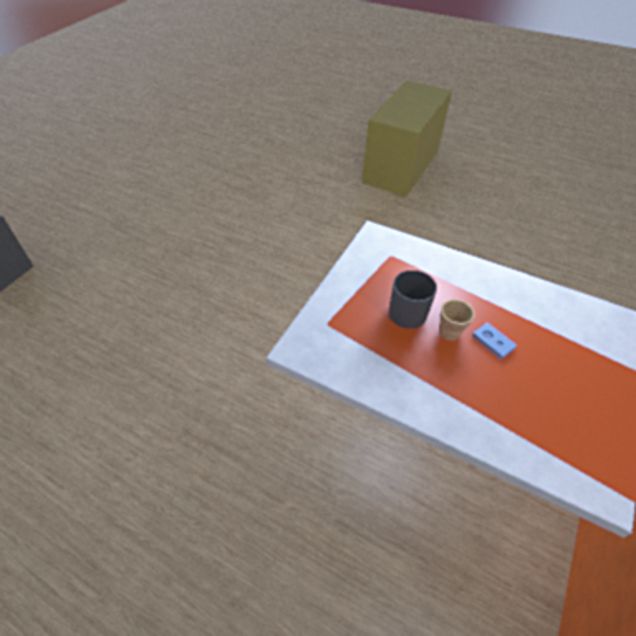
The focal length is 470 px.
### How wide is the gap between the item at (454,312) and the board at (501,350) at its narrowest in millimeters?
22

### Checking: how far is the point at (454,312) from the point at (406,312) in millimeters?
110

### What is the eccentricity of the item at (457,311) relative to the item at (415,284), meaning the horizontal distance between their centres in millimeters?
99

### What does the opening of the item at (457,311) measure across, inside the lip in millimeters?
60

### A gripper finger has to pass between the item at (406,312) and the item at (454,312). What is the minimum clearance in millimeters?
19

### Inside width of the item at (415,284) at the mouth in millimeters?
87

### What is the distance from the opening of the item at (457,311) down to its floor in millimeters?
68

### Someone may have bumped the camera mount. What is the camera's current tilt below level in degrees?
50

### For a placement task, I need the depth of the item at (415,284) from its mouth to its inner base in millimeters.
87

